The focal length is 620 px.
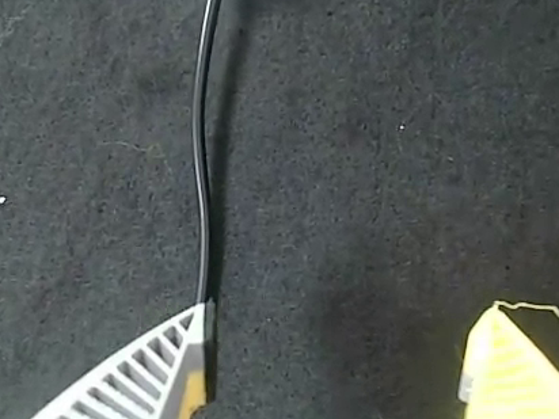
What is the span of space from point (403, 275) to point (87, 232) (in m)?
0.091

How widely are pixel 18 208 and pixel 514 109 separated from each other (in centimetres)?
14.3

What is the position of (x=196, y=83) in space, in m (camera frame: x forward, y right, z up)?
(0.171, -0.023, 0.035)

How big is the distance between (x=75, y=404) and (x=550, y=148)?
4.81 inches

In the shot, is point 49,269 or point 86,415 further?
point 49,269

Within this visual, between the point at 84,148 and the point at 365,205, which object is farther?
the point at 84,148

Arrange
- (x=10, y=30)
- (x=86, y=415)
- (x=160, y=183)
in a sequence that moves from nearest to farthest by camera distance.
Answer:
(x=86, y=415)
(x=160, y=183)
(x=10, y=30)

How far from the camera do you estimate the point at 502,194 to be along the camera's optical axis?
0.154 meters

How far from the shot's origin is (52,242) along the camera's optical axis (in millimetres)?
182

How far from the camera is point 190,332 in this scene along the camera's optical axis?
11.4 centimetres

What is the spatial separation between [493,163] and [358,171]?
3.3cm

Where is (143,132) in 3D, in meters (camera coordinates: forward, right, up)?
(0.181, -0.040, 0.023)

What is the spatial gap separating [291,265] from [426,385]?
4.5 cm

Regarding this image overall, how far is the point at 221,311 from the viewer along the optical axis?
0.545ft

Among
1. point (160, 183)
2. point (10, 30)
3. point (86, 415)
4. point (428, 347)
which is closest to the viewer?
point (86, 415)

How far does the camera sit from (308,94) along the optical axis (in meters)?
0.170

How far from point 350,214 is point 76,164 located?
0.084 metres

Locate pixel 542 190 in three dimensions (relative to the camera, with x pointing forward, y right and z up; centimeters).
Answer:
(15.2, 6.3, 0.4)

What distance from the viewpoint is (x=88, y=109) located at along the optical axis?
7.33 inches

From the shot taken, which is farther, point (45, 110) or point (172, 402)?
point (45, 110)

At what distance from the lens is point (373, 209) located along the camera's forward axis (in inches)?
6.33

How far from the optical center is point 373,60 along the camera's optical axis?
0.168 m

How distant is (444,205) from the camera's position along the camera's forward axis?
0.157m
